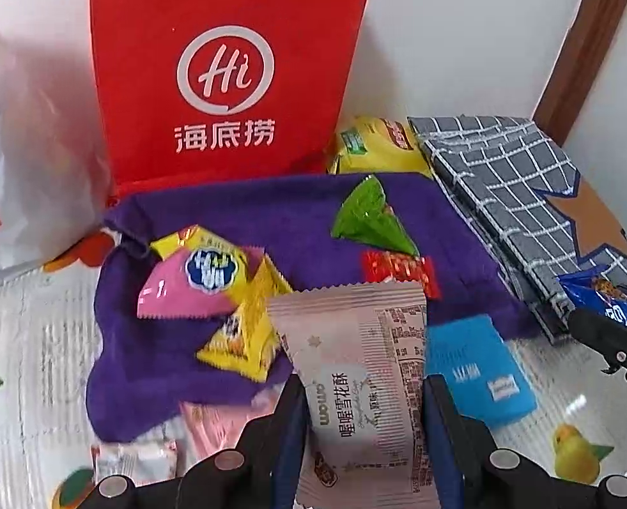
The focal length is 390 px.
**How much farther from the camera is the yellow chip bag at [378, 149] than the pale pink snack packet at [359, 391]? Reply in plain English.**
It's 34.7 cm farther away.

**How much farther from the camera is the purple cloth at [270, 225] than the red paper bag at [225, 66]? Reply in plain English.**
It's 9.4 cm farther away.

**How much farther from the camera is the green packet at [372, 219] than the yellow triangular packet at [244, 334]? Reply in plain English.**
It's 11.6 cm farther away.

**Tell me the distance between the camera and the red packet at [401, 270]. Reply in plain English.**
Roughly 34.4 cm from the viewpoint.

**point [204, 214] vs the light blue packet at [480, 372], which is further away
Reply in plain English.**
It's point [204, 214].

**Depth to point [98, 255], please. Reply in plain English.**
The depth is 34.7 cm.

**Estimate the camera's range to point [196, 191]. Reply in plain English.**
Depth: 37.4 cm.

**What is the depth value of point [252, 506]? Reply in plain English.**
6.4 cm from the camera.

